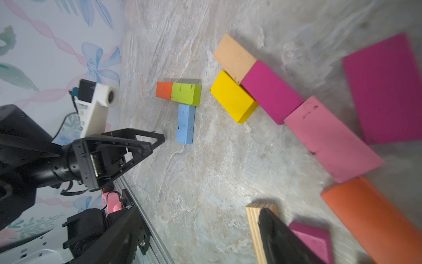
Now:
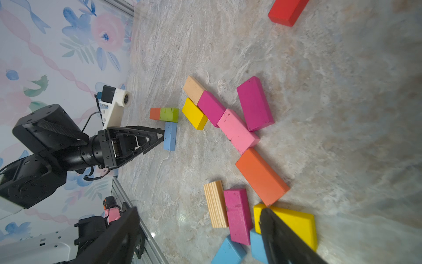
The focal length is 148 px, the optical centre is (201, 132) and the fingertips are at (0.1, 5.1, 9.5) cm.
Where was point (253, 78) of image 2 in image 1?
[399, 40]
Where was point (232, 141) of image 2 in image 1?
[318, 155]
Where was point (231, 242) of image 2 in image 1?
out of view
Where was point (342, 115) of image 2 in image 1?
out of view
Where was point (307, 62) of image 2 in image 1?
out of view
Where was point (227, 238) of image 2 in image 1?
out of view
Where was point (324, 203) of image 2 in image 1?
out of view
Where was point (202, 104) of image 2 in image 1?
[253, 84]
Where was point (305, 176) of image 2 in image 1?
out of view
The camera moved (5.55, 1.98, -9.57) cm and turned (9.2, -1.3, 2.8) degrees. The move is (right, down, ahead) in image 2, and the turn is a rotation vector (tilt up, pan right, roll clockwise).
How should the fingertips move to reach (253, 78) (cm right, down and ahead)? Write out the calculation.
Same point in image 1: (399, 40)
Lens distortion: small
With the camera's turn undone = (399, 40) rotated by (-9.2, 1.3, -2.8) degrees = (387, 59)
Shift in x = 387 − 253 = 134 px
Pixels from centre = 387 − 201 = 186 px
Depth = (focal length × move right − pixels from centre × move ahead) ÷ shift = (148 × 5.55 − 186 × (-9.57)) ÷ 134 = (821.4 − (-1780.02)) ÷ 134 = 2601.42 ÷ 134 = 19.4 cm
Right of the camera ≈ 6.9 cm
Down from the camera ≈ -6.5 cm
Offset = (right, down, depth) − fingertips = (6.9, -6.5, 19.4) − (0.1, 5.1, 9.5) = (6.8, -11.6, 9.9) cm
If I closed now, would that point be between the fingertips? no
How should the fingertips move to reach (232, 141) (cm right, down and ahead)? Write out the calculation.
Same point in image 1: (318, 155)
Lens distortion: small
With the camera's turn undone = (318, 155) rotated by (-9.2, 1.3, -2.8) degrees = (330, 175)
Shift in x = 330 − 232 = 98 px
Pixels from centre = 330 − 201 = 129 px
Depth = (focal length × move right − pixels from centre × move ahead) ÷ shift = (148 × 5.55 − 129 × (-9.57)) ÷ 98 = (821.4 − (-1234.53)) ÷ 98 = 2055.93 ÷ 98 = 21.0 cm
Right of the camera = (x − centre x) × depth ÷ focal length = (232 − 201) × 21.0 ÷ 148 = 4.4 cm
Down from the camera = (y − centre y) × depth ÷ focal length = (141 − 132) × 21.0 ÷ 148 = 1.3 cm
Offset = (right, down, depth) − fingertips = (4.4, 1.3, 21.0) − (0.1, 5.1, 9.5) = (4.3, -3.8, 11.5) cm
If I closed now, would that point be between the fingertips? no
